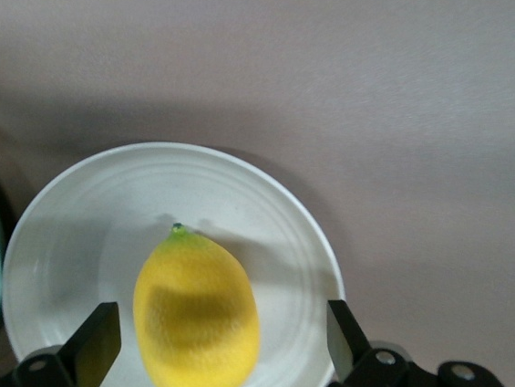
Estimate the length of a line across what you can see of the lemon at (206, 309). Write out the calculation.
Real size ≈ 6.1 cm
Edges: (133, 309), (257, 309)
Apparent size = 257 − 133 = 124 px
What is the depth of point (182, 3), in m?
0.197
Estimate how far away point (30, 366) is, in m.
0.101
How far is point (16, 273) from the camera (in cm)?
19.9
